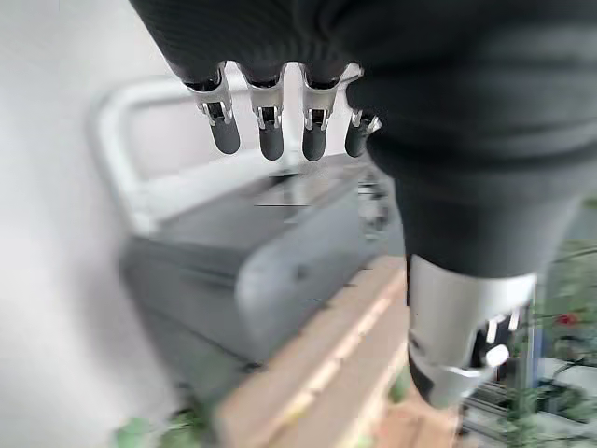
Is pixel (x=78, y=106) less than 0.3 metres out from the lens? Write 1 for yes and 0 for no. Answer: 0
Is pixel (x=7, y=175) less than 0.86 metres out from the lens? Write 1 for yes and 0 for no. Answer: 1
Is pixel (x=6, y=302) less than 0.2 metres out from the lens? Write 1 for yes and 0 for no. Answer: 0
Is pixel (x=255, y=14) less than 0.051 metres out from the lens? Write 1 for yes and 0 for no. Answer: 0
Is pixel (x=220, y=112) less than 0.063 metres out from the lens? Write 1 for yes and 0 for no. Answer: 0
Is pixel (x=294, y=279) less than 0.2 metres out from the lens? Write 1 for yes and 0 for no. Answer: 0
